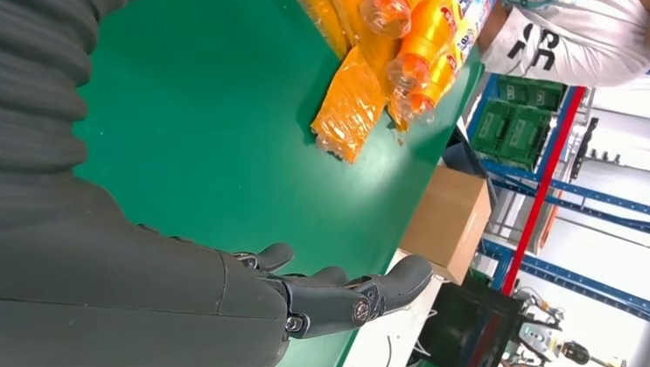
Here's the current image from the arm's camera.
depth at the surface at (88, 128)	27 centimeters
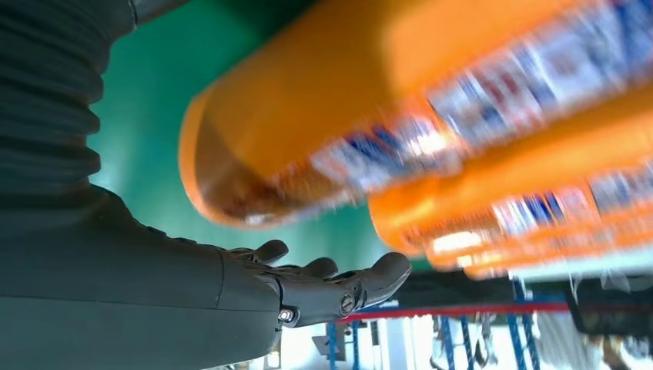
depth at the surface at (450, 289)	74 centimeters
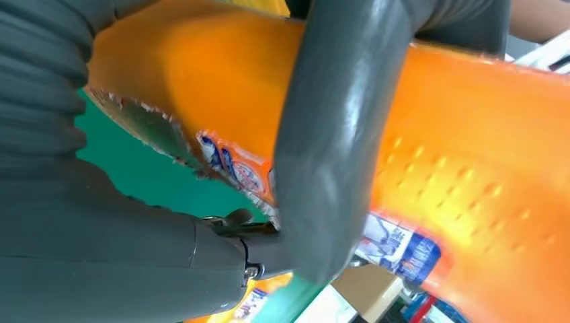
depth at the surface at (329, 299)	72 centimeters
